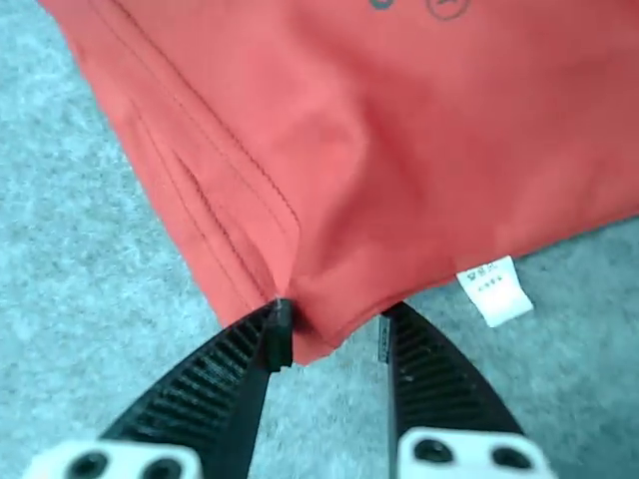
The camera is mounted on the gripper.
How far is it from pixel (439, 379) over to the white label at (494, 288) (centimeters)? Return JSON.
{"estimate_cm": 5.7}
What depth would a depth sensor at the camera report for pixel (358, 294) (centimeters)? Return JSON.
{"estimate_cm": 13.3}
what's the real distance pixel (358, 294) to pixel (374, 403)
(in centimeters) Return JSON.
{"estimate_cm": 4.9}
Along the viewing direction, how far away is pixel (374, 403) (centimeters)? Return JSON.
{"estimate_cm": 15.8}
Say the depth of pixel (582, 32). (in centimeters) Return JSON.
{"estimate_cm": 12.3}
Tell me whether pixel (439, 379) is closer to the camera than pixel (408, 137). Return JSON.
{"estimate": true}
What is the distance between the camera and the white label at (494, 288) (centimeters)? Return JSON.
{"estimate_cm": 14.0}
